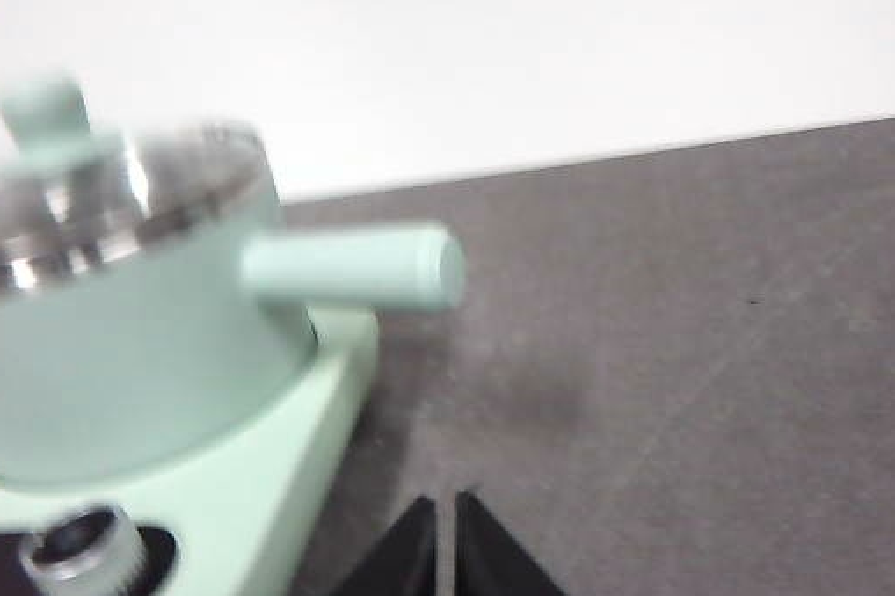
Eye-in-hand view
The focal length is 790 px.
Query: The lid — how far ahead of the fingertips along the approach axis?
Result: 18.4 centimetres
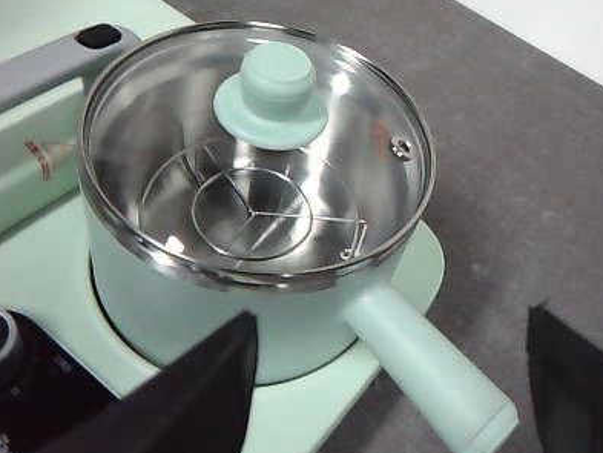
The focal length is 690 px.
Query: The lid — how far ahead of the fingertips along the approach axis?
Result: 23.9 centimetres
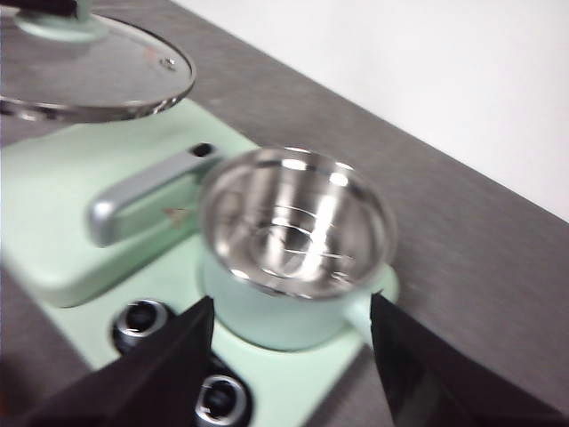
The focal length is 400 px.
Query: The lid near 84,67 — how far ahead of the fingertips along the approach axis?
Result: 24.7 centimetres
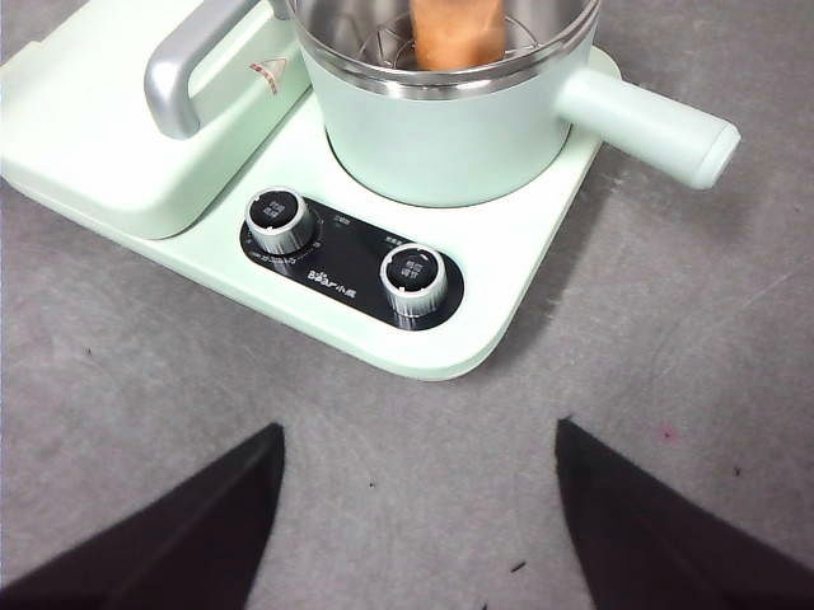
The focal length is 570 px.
Query: The lid near 85,146 — how far ahead of the fingertips along the approach axis?
Result: 23.7 centimetres
